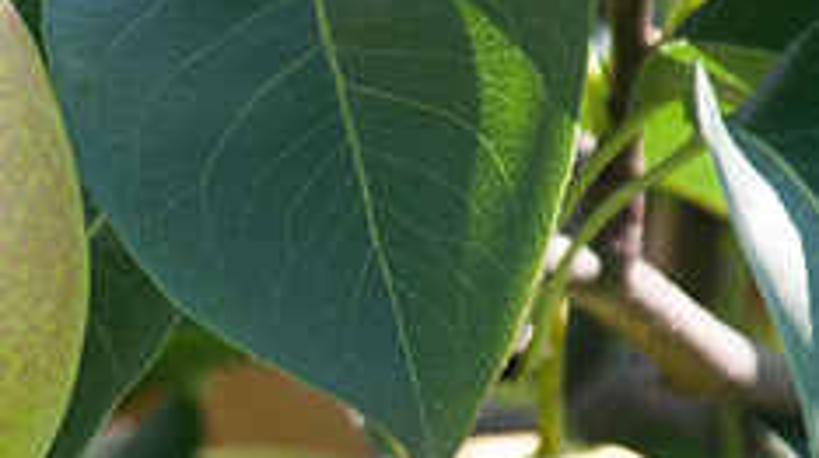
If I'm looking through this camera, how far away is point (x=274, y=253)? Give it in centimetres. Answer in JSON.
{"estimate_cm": 47.3}

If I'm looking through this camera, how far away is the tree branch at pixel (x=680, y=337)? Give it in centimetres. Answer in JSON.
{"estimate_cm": 55.6}

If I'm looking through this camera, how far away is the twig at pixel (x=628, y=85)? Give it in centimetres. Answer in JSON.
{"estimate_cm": 55.8}

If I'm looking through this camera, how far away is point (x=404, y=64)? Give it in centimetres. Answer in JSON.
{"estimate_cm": 48.4}

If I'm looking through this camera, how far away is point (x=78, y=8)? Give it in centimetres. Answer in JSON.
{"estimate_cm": 47.8}

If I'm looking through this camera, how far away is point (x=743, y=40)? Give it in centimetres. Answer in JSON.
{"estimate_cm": 54.6}

